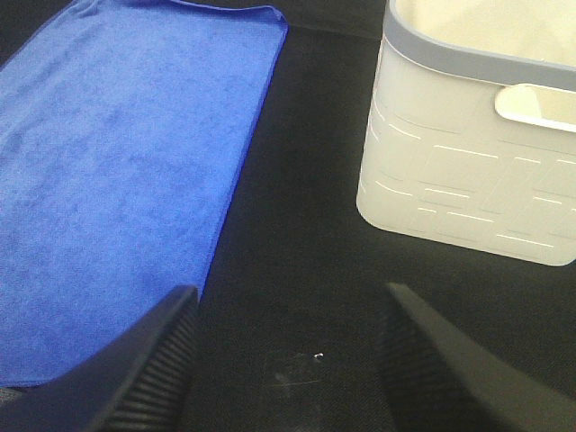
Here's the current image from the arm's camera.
Question: Tell me how far into the scene the towel at column 116, row 152 sits, measured from the camera. Roughly is fine. Write numbers in words.
Answer: forty-eight centimetres

Question: Tell me how far into the scene the spot at pixel column 261, row 144 sits, measured from the camera. Roughly is fine. Write numbers in words.
Answer: fifty-one centimetres

Question: Tell me how far into the scene the spot at pixel column 509, row 304 sits, measured from the camera. Roughly is fine. Write numbers in words.
Answer: forty centimetres

Question: Tell me how far into the scene the spot at pixel column 241, row 133 sits, measured from the camera. Roughly is fine. Write numbers in words.
Answer: fifty-one centimetres

Question: Tell me how far into the scene the spot at pixel column 409, row 314 sits, measured from the camera. Roughly is fine. Write numbers in words.
Answer: ten centimetres

